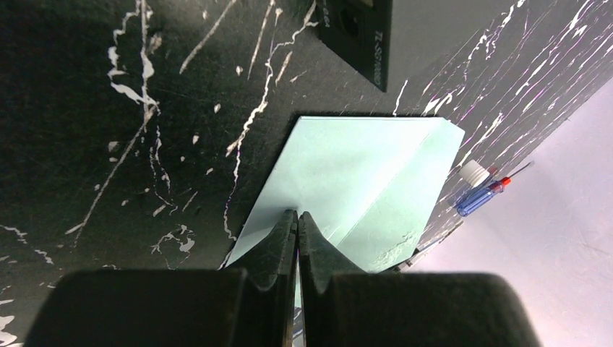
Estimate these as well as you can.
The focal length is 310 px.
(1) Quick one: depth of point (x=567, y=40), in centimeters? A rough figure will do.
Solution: 21 centimeters.
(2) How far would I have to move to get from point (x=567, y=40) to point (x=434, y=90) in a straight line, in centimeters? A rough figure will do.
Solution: 15 centimeters.
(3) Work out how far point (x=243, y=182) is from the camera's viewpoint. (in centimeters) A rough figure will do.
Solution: 11 centimeters.
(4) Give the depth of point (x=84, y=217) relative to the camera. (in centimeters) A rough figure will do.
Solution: 8 centimeters.
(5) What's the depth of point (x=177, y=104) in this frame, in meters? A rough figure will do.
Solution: 0.07 meters.
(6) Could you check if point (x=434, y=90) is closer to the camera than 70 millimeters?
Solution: No.
